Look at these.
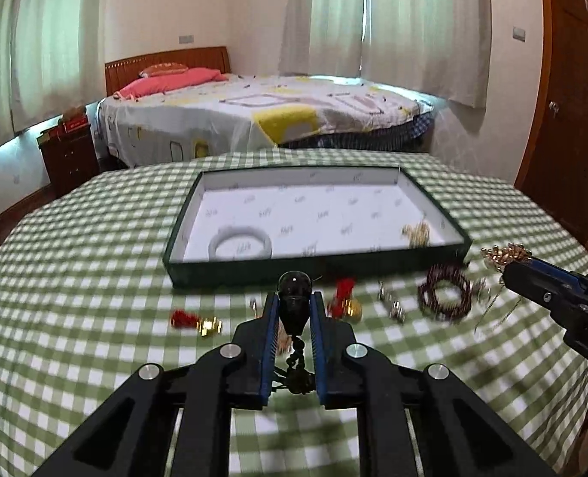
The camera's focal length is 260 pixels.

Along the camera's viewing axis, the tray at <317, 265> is 24.1 centimetres out.
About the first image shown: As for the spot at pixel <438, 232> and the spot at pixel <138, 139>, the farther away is the spot at pixel <138, 139>.
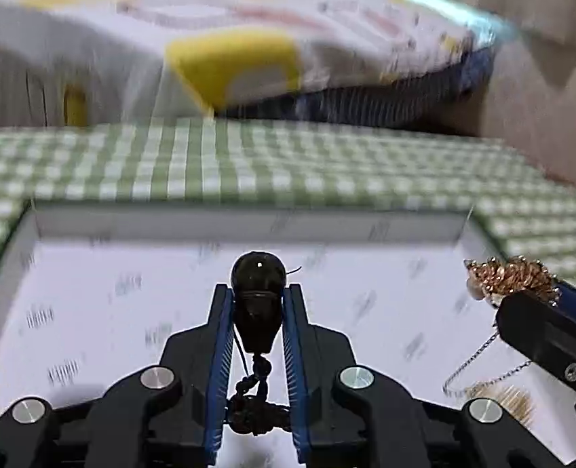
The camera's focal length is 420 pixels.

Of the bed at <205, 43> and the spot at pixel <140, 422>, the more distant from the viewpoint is the bed at <205, 43>.
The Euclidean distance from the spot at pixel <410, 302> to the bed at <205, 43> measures 38.6 centimetres.
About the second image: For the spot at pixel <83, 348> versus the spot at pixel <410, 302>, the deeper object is the spot at pixel <410, 302>.
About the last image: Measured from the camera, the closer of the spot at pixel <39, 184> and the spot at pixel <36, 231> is the spot at pixel <36, 231>.
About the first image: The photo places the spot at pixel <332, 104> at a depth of 86.5 centimetres.
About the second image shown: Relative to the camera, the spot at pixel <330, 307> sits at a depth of 25.9 centimetres.
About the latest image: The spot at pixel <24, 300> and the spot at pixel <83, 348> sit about 5.6 centimetres from each other.
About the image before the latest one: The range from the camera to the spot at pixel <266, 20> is 184.9 centimetres.
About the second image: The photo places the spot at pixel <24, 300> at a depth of 21.9 centimetres.
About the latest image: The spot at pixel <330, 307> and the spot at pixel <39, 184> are 25.9 centimetres apart.
